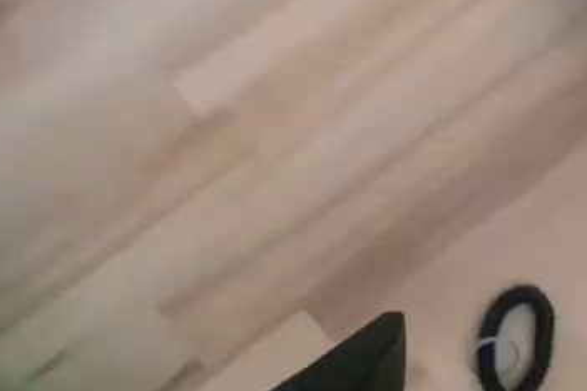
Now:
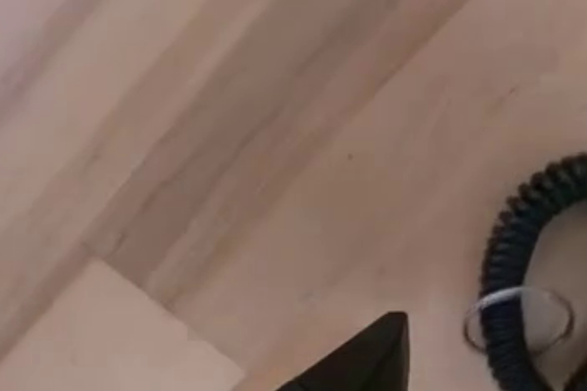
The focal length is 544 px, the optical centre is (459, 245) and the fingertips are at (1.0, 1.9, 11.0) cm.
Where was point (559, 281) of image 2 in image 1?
[512, 339]
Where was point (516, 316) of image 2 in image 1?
[492, 352]
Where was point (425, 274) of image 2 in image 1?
[449, 334]
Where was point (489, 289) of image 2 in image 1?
[481, 339]
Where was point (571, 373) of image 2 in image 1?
[516, 384]
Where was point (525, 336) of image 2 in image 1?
[495, 363]
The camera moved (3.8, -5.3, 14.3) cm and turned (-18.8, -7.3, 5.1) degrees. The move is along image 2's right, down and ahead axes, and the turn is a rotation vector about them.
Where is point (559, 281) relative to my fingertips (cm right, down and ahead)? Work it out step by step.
Same point in image 1: (512, 339)
Lens distortion: small
With the camera's turn undone = (512, 339) rotated by (18.8, 7.3, -5.1) degrees = (584, 151)
Disparity in y = 151 - 281 = -130 px
Pixels from centre = 151 - 245 = -94 px
Depth = (focal length * move down - pixels from centre * move ahead) / disparity = (544 * (-5.3) - (-94) * 14.3) / (-130) = (-2883.2 - (-1344.2)) / (-130) = -1539 / (-130) = 11.8 cm
Right of the camera = (x - centre x) * depth / focal length = (559 - 459) * 11.8 / 544 = 2.2 cm
Down from the camera = (y - centre y) * depth / focal length = (281 - 245) * 11.8 / 544 = 0.8 cm
From the fingertips = (right, down, depth) - fingertips = (2.2, 0.8, 11.8) - (1.0, 1.9, 11.0) = (1.2, -1.1, 0.8) cm
Is that point where the fingertips would close? maybe
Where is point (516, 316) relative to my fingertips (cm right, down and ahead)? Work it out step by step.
Same point in image 1: (492, 352)
Lens distortion: small
With the camera's turn undone = (492, 352) rotated by (18.8, 7.3, -5.1) degrees = (564, 165)
Disparity in y = 165 - 316 = -151 px
Pixels from centre = 165 - 245 = -80 px
Depth = (focal length * move down - pixels from centre * move ahead) / disparity = (544 * (-5.3) - (-80) * 14.3) / (-151) = (-2883.2 - (-1144)) / (-151) = -1739.2 / (-151) = 11.5 cm
Right of the camera = (x - centre x) * depth / focal length = (516 - 459) * 11.5 / 544 = 1.2 cm
Down from the camera = (y - centre y) * depth / focal length = (316 - 245) * 11.5 / 544 = 1.5 cm
From the fingertips = (right, down, depth) - fingertips = (1.2, 1.5, 11.5) - (1.0, 1.9, 11.0) = (0.2, -0.4, 0.5) cm
Is that point where the fingertips would close? maybe
